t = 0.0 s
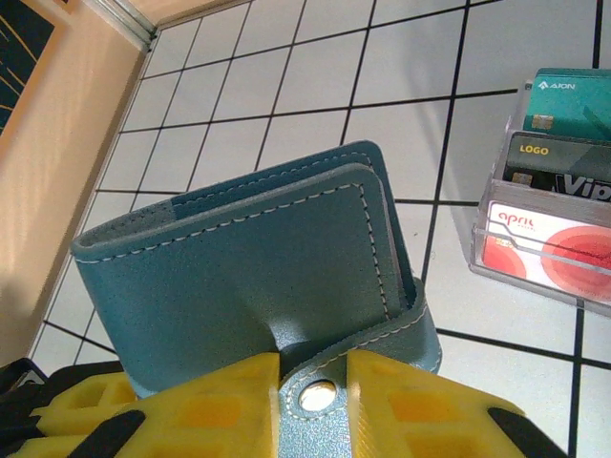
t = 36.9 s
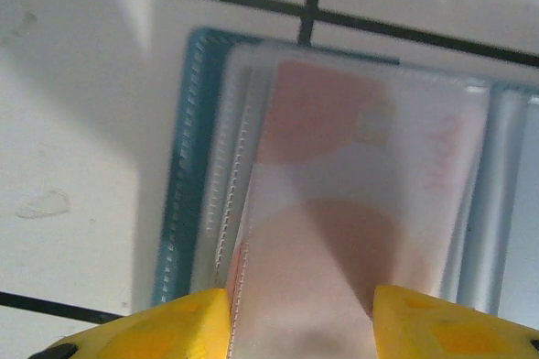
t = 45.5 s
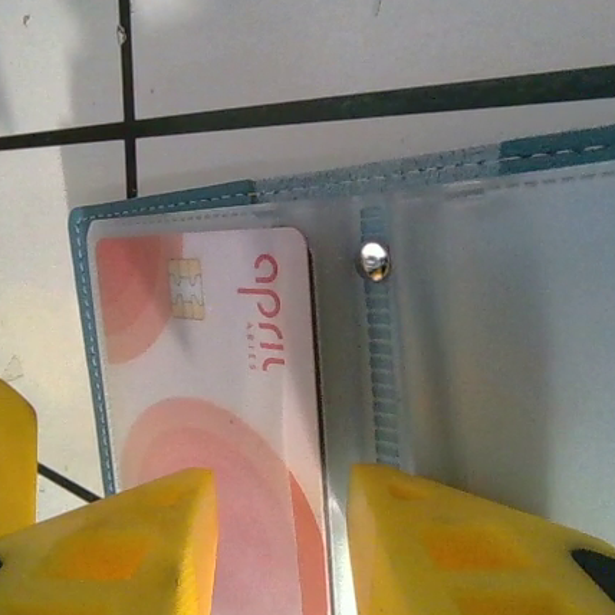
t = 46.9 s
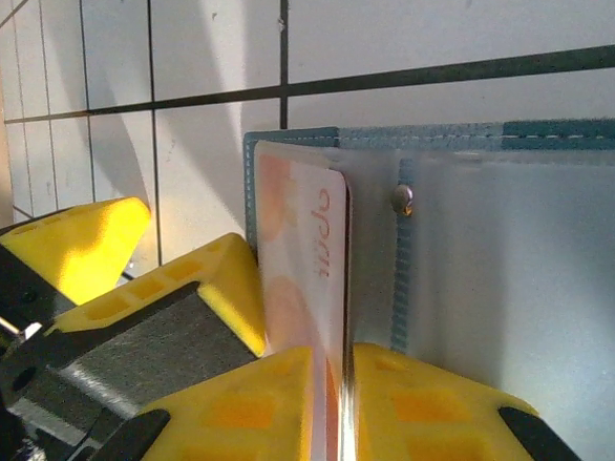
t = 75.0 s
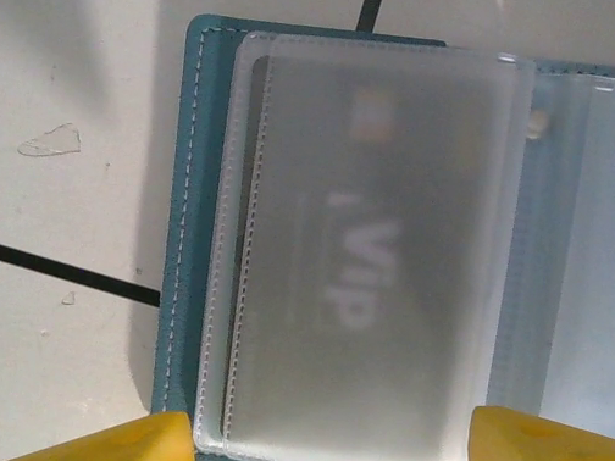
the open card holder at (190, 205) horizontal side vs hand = Left
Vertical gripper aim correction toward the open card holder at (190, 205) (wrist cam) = Up
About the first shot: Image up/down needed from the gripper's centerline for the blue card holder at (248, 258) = Up
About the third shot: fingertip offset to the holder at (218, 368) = Left 0.5 in, up 0.3 in, forward 1.0 in
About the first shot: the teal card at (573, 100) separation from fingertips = 9.0 in
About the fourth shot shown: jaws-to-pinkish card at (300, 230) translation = Left 0.3 in, up 0.9 in, forward 0.9 in
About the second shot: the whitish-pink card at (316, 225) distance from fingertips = 0.8 in
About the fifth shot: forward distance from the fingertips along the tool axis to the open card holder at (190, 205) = 1.6 in
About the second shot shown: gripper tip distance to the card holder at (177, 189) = 1.9 in
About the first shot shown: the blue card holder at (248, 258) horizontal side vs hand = Left
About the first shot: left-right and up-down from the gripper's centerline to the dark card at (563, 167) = Right 5.9 in, up 0.3 in
